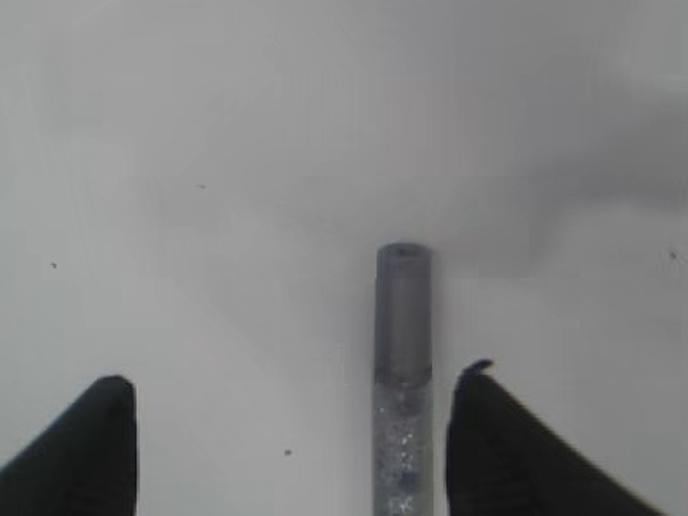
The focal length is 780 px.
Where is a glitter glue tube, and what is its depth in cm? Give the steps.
Pixel: (404, 404)
Opposite edges: (374, 438), (431, 438)
Apparent size = 431 - 374 = 57 px
Actual size ≈ 1.4 cm
Distance from the camera = focal length × actual size / apparent size = 780 × 1.4 / 57 = 19.2 cm
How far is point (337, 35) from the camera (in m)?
0.177
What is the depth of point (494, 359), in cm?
18.9
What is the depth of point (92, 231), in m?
0.211
